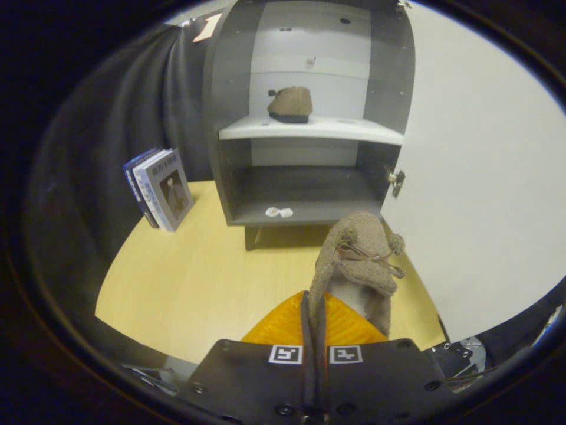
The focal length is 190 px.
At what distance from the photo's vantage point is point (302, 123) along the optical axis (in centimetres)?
30.9

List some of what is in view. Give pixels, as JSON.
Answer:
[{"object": "open shoe cabinet", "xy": [311, 112]}]

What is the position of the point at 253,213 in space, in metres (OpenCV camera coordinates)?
(-0.067, 0.002, 0.428)

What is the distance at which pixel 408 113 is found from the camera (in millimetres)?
268

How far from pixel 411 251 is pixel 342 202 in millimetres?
216

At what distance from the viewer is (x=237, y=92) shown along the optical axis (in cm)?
33.7

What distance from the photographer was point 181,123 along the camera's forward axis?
719 mm

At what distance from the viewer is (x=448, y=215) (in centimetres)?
20.8

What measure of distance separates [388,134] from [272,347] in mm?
388

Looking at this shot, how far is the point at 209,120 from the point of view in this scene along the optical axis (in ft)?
0.818

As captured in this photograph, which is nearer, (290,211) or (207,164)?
(290,211)

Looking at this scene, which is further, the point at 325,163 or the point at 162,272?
the point at 325,163

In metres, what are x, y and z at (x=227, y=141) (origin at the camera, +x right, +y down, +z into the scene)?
(-0.112, -0.157, 0.343)

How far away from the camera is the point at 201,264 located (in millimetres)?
464

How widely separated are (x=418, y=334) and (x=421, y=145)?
1.492 feet

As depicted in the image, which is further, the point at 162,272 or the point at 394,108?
the point at 162,272

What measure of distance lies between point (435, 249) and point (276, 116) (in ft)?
1.288

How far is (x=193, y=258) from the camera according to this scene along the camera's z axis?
478 mm
